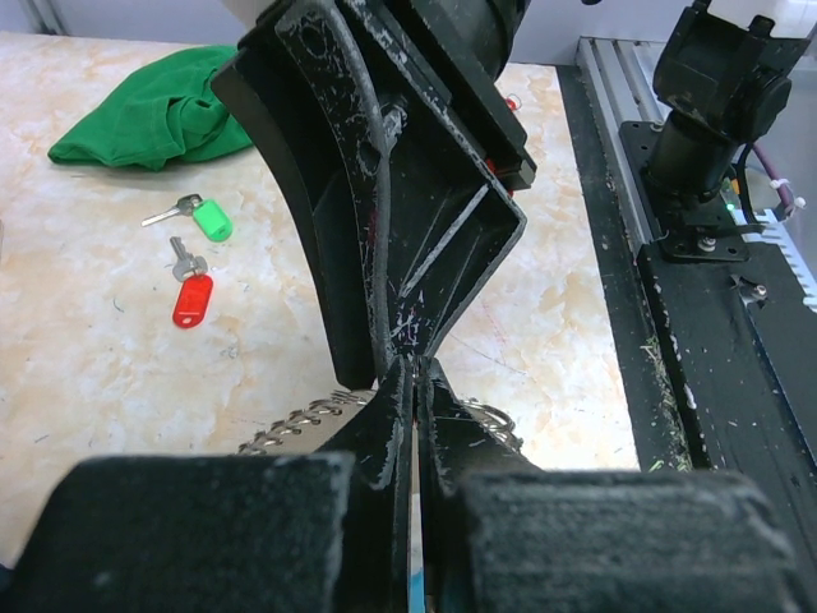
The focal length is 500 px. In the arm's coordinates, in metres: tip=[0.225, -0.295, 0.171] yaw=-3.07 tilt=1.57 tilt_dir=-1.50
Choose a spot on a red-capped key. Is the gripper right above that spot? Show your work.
Red-capped key: at (197, 287)
Spot straight below the gripper: (431, 531)
Gap right in the image ≈ -0.172 m
Gap up in the image ≈ 0.169 m
Image right, in the arm's axes = (cos(yaw), sin(yaw)) = (cos(-3.07), sin(-3.07)) = (-0.997, -0.072)
Image up, in the arm's axes = (-sin(yaw), cos(yaw)) = (0.072, -0.997)
Move = gap right × image right + gap up × image up = -0.172 × (-0.997, -0.072) + 0.169 × (0.072, -0.997) = (0.184, -0.156) m
Goal = tip + move = (0.225, -0.295) + (0.184, -0.156) = (0.409, -0.451) m
Length of the move = √(0.184² + (-0.156)²) = 0.241 m
Lined up (within 0.02 m)? 0.241 ≥ 0.02, so no
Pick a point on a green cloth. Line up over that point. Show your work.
Green cloth: at (162, 115)
Spot straight below the gripper: (431, 531)
Gap right in the image ≈ -0.221 m
Gap up in the image ≈ 0.311 m
Image right, in the arm's axes = (cos(yaw), sin(yaw)) = (cos(-3.07), sin(-3.07)) = (-0.997, -0.072)
Image up, in the arm's axes = (-sin(yaw), cos(yaw)) = (0.072, -0.997)
Move = gap right × image right + gap up × image up = -0.221 × (-0.997, -0.072) + 0.311 × (0.072, -0.997) = (0.243, -0.294) m
Goal = tip + move = (0.225, -0.295) + (0.243, -0.294) = (0.468, -0.589) m
Length of the move = √(0.243² + (-0.294)²) = 0.381 m
Lined up to begin with (within 0.02 m)? 0.381 ≥ 0.02, so no
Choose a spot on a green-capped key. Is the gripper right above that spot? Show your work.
Green-capped key: at (213, 222)
Spot straight below the gripper: (431, 531)
Gap right in the image ≈ -0.176 m
Gap up in the image ≈ 0.234 m
Image right, in the arm's axes = (cos(yaw), sin(yaw)) = (cos(-3.07), sin(-3.07)) = (-0.997, -0.072)
Image up, in the arm's axes = (-sin(yaw), cos(yaw)) = (0.072, -0.997)
Move = gap right × image right + gap up × image up = -0.176 × (-0.997, -0.072) + 0.234 × (0.072, -0.997) = (0.192, -0.221) m
Goal = tip + move = (0.225, -0.295) + (0.192, -0.221) = (0.417, -0.516) m
Length of the move = √(0.192² + (-0.221)²) = 0.293 m
Lined up (within 0.02 m)? 0.293 ≥ 0.02, so no
